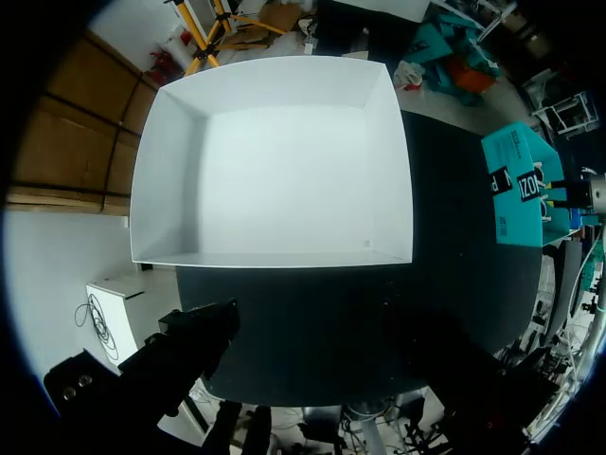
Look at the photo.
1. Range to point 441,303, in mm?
355 millimeters
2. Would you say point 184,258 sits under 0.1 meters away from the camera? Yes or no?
No
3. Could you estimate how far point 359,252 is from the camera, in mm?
326 millimeters
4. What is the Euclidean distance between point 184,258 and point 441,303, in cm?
50.5 centimeters
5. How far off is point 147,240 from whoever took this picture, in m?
0.238 meters
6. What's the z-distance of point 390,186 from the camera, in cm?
26.0 centimeters
